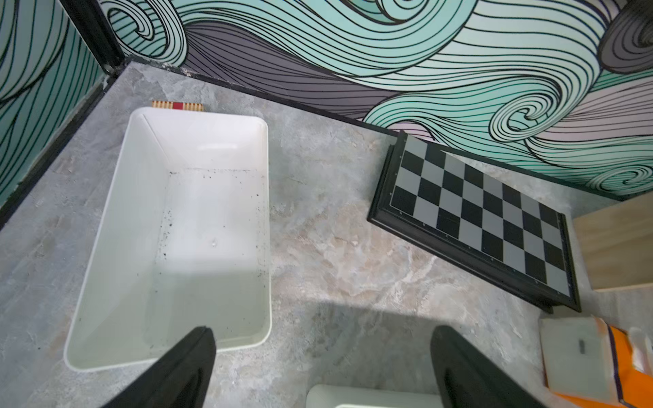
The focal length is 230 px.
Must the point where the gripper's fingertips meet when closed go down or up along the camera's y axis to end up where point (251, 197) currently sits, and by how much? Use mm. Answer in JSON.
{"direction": "up", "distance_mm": 64}

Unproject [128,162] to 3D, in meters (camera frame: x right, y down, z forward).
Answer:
(-0.182, -0.041, 0.214)

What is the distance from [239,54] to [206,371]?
0.417m

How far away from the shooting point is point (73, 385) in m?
0.209

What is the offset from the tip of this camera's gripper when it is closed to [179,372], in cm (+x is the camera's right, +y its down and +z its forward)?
(-4.6, -0.1, -2.3)

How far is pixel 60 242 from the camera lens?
0.245 m

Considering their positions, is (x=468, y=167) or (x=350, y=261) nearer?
(x=350, y=261)

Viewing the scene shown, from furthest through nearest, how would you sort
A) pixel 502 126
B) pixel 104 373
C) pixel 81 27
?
pixel 502 126 > pixel 81 27 > pixel 104 373

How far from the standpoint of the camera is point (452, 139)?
0.465 meters

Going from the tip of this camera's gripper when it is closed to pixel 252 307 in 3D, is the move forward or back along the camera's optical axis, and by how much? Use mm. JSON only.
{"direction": "forward", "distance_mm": 164}

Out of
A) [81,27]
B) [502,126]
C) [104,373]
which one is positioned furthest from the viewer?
[502,126]

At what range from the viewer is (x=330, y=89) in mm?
406

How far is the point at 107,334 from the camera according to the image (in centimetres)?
17.8

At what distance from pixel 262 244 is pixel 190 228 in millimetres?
87

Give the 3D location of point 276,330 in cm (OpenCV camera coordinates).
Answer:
(-5.1, 12.9, 25.7)

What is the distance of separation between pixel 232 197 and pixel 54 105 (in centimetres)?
27.5

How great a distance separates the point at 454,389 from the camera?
0.079 meters

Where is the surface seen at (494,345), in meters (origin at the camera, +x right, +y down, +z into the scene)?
(0.232, 0.173, 0.307)

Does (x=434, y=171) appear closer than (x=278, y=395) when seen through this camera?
No

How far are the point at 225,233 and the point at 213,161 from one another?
0.092 metres

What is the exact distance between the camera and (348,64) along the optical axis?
1.206 feet

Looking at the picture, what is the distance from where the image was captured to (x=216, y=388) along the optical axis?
0.224 metres

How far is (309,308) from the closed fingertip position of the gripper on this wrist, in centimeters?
19.0

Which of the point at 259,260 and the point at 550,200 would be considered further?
the point at 550,200

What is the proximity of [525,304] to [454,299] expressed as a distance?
0.124 metres

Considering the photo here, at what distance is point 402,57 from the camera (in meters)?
0.350

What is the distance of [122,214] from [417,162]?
0.370 m
